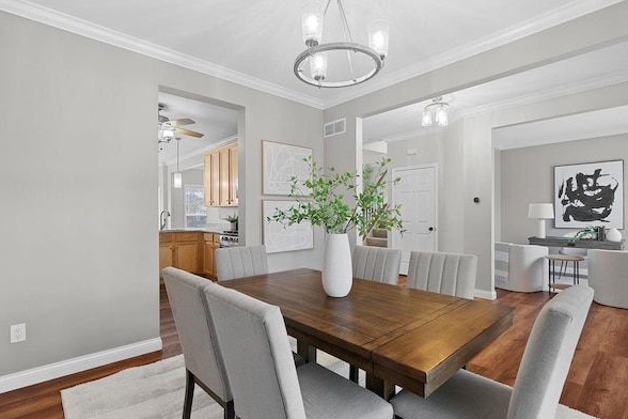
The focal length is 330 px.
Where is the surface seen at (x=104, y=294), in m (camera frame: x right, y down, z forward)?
(-1.68, 0.68, 2.56)

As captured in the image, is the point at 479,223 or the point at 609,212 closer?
the point at 479,223

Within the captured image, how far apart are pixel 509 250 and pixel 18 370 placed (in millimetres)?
5818

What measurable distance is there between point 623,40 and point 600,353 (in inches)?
96.8

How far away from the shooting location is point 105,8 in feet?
7.57

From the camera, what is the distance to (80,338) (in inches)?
96.2

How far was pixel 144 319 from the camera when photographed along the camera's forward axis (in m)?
2.78

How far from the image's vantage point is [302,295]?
1876mm

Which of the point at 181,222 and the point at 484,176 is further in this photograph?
the point at 181,222

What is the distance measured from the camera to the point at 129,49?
2715 millimetres

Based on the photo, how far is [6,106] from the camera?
2170mm

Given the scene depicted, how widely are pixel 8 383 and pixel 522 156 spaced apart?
8670 mm

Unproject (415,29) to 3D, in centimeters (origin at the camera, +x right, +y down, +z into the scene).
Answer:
(80, -141, 262)

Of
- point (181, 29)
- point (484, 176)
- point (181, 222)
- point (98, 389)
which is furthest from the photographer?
point (181, 222)

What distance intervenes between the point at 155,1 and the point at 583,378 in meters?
4.06

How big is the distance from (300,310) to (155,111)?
2.28 metres

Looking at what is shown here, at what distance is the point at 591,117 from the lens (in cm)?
525

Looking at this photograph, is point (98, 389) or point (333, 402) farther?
point (98, 389)

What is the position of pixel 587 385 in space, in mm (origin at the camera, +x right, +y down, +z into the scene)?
(1914, 1231, 2346)

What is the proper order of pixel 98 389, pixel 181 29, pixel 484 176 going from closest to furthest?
pixel 98 389
pixel 181 29
pixel 484 176

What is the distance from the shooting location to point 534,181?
7.09 metres

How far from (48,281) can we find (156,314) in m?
0.86

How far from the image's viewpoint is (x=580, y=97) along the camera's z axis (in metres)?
3.83
